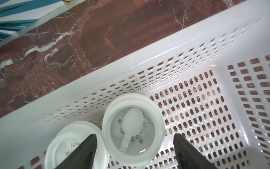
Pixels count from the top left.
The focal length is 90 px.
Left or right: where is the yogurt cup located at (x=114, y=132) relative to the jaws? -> left
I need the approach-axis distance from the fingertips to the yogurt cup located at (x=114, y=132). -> approx. 10 millimetres
